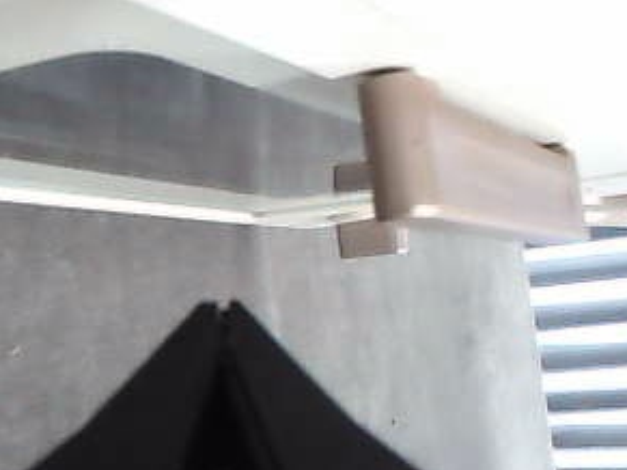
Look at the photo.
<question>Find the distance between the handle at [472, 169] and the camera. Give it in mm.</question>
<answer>Roughly 195 mm.</answer>
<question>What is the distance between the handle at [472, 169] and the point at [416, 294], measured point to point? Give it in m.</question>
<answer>About 0.502 m, straight-line.</answer>
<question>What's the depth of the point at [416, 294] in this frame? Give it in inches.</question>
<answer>I'd estimate 27.3 in.</answer>
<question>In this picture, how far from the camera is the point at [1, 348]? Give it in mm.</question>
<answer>I'd say 336 mm.</answer>
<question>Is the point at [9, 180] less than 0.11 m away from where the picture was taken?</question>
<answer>no</answer>
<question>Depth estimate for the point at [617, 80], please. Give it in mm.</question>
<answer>About 268 mm.</answer>
